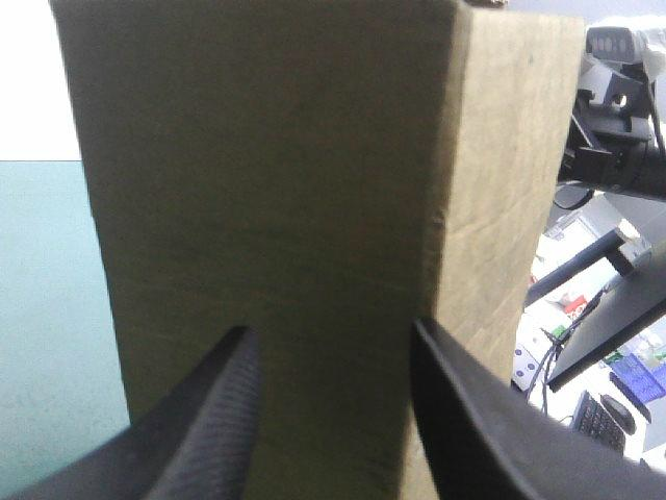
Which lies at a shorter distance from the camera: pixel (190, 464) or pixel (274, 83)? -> pixel (190, 464)
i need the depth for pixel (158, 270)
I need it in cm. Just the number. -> 15.3
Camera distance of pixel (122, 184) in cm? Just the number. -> 14.8
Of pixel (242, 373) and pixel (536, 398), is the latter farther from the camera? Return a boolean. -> true
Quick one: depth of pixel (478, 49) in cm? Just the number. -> 10.2
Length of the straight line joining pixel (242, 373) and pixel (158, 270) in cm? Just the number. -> 6.4
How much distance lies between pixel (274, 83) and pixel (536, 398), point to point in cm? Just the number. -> 103.8
